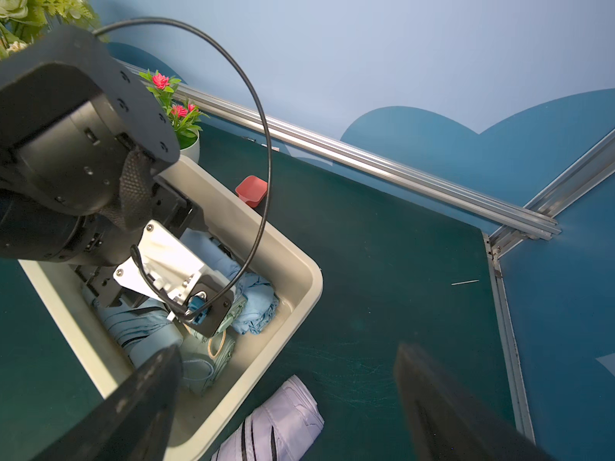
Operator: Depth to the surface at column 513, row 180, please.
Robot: It's roughly 56.5 cm from the lens.
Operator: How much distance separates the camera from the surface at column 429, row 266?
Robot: 54.4 cm.
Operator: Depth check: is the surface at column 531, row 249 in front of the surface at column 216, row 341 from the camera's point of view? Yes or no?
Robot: No.
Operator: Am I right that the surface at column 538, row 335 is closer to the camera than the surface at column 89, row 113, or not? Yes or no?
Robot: No.
